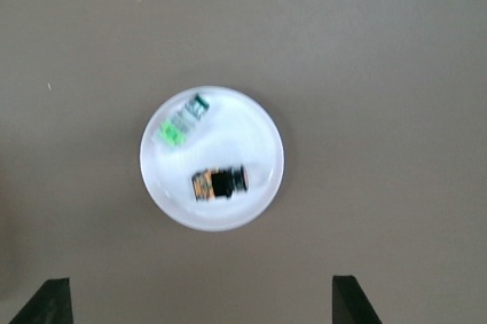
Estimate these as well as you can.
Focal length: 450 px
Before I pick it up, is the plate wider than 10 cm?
yes
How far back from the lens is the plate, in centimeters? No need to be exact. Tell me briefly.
Somewhere near 57 cm.
